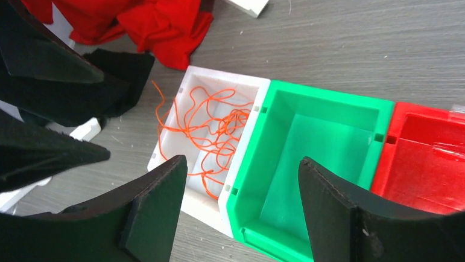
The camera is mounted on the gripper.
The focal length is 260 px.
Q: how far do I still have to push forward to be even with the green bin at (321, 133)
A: 120 mm
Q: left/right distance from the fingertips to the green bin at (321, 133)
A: 96 mm right
